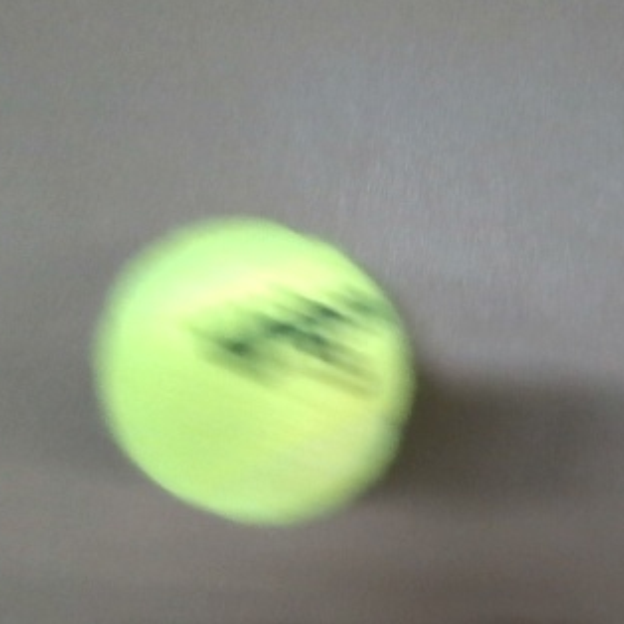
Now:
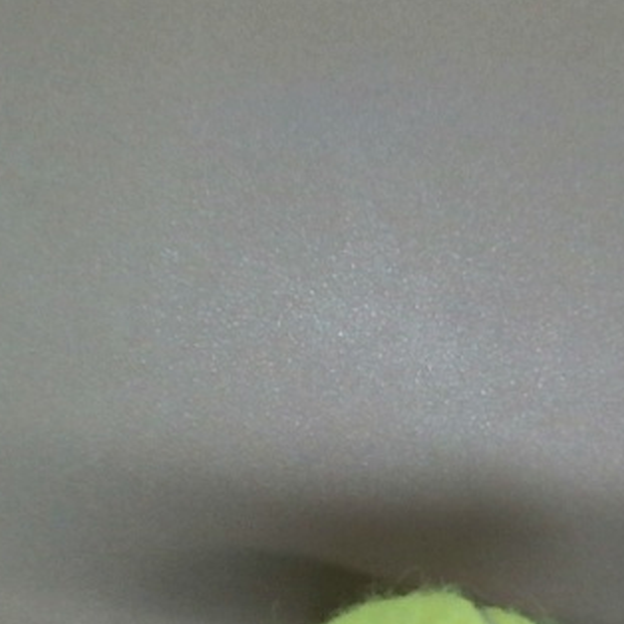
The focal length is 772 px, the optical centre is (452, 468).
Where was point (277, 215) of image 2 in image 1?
[468, 15]
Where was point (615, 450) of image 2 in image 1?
out of view
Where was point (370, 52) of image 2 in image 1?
out of view
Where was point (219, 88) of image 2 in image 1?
out of view
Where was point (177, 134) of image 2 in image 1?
out of view
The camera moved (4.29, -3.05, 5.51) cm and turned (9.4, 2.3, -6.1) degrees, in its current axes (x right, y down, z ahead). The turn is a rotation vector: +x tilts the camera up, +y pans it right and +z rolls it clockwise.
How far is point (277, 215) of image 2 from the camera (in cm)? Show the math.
Same point in image 1: (468, 15)
Lens distortion: small
Without the rotation = (468, 15) rotated by (-9.4, -2.3, 6.1) degrees = (475, 174)
Shift in x = 475 - 277 = 198 px
Pixels from centre = 475 - 452 = 23 px
Depth = (focal length * move right - pixels from centre * move ahead) / shift = (772 * 4.29 - 23 * 5.51) / 198 = (3311.88 - 126.73) / 198 = 3185.15 / 198 = 16.1 cm
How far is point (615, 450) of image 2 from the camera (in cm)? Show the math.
Same point in image 1: out of view, so can't triangulate
Depth: about 16.1 cm
